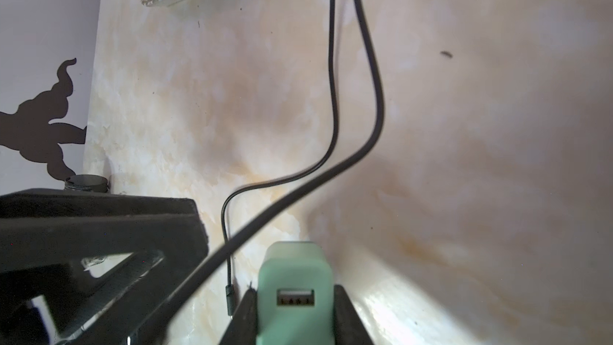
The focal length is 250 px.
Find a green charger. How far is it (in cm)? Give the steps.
Pixel: (296, 279)
Edge pixels: (258, 315), (332, 315)
Apparent span = 332 − 258 = 74 px
Actual span ≈ 2.4 cm
Depth = focal length × actual span ÷ apparent span = 250 × 2.4 ÷ 74 = 8.1 cm
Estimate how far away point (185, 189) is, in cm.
21.0
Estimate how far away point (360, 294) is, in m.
0.118
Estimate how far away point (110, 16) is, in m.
0.314
